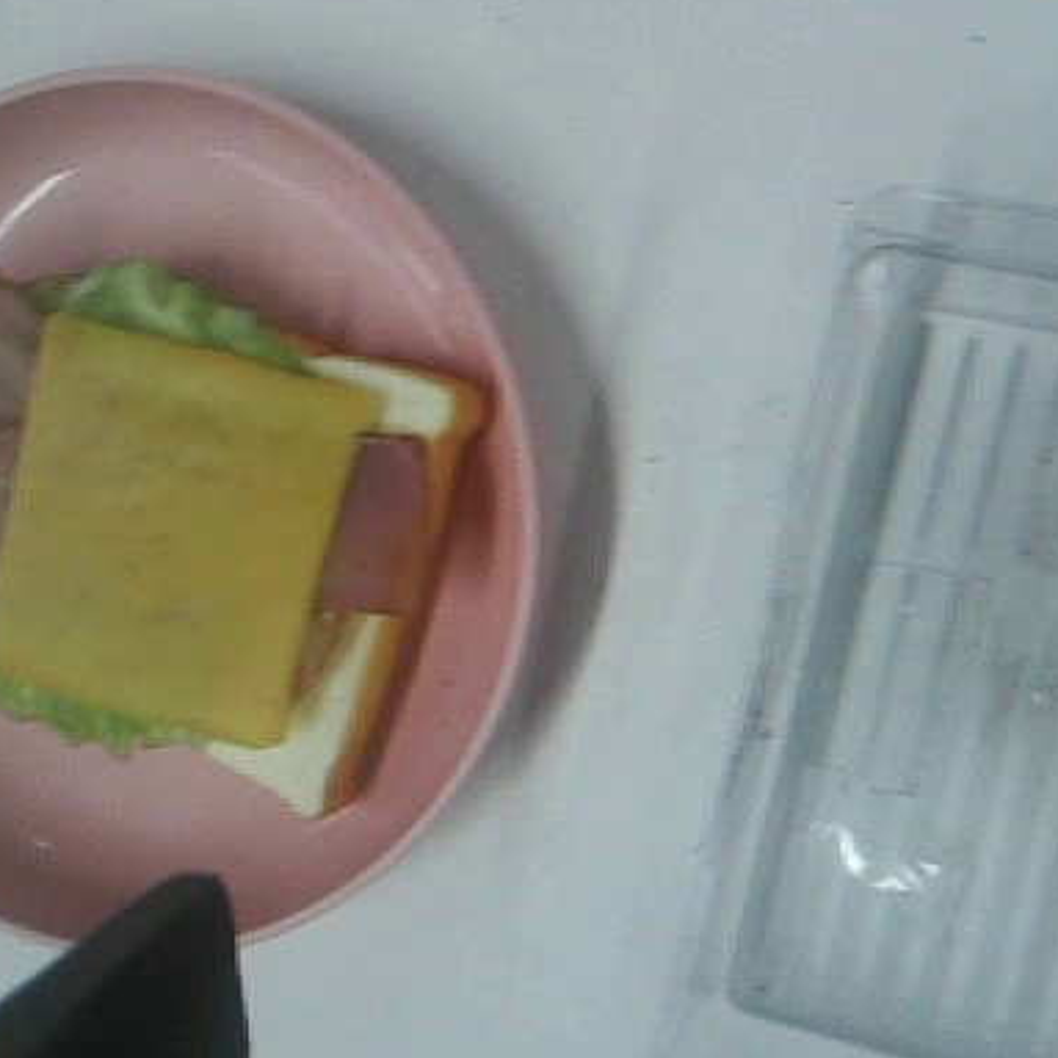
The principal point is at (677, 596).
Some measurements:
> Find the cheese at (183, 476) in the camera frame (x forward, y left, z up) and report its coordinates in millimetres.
(319, 113, 27)
